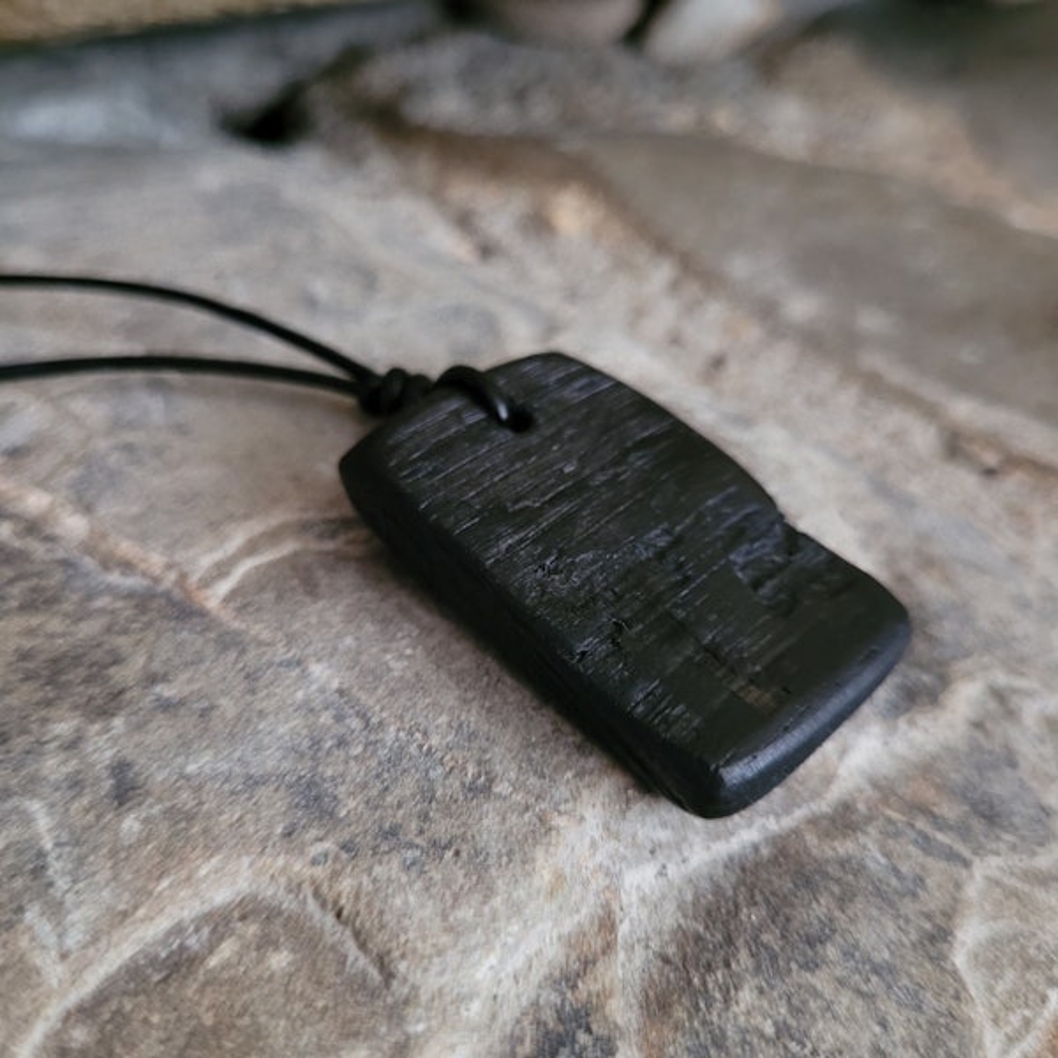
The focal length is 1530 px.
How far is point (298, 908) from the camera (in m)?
0.10
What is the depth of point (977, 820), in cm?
11.3
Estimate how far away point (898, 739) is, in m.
0.12
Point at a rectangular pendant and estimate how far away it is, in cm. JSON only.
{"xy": [632, 575], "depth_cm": 11.2}
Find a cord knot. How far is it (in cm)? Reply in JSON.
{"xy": [394, 392], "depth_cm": 13.1}
